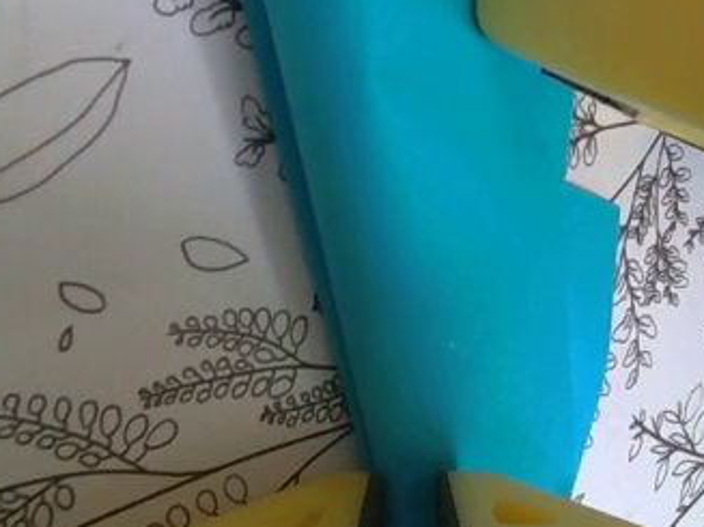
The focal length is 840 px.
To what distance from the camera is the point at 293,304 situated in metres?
0.09

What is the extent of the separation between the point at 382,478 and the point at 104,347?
3.1cm

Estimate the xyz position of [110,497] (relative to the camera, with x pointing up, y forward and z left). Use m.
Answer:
(-0.022, 0.082, 0.023)

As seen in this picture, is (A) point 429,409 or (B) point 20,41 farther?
(A) point 429,409

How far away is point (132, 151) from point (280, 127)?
0.02m

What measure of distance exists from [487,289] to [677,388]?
0.05m

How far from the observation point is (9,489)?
0.254 ft

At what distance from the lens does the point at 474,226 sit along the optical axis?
0.307ft

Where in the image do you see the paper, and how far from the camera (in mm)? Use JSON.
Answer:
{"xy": [420, 112], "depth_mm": 87}

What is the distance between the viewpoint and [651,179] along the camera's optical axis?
0.12 metres

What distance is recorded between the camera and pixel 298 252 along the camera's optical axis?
0.295 ft

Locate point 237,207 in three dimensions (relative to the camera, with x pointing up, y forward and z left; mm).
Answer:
(6, 86, 11)

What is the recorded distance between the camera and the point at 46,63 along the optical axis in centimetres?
7.4

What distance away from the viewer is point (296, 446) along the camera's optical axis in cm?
9.3

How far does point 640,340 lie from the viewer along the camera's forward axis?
122 millimetres

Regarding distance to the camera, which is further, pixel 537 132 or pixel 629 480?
pixel 629 480

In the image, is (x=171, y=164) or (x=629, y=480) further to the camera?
(x=629, y=480)
